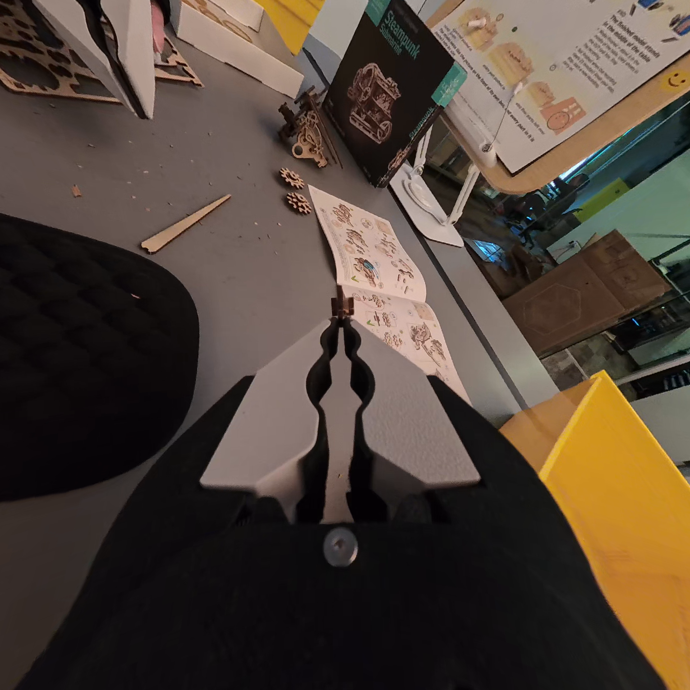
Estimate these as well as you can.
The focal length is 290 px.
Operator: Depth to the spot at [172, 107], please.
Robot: The distance from the camera to the spot at [172, 107] is 27.8 centimetres.
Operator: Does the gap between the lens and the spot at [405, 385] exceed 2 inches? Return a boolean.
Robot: True
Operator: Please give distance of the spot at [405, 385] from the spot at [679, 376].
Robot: The distance separating the spot at [405, 385] and the spot at [679, 376] is roughly 564.6 centimetres.
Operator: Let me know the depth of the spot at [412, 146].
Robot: Looking through the camera, the spot at [412, 146] is about 42.4 centimetres away.
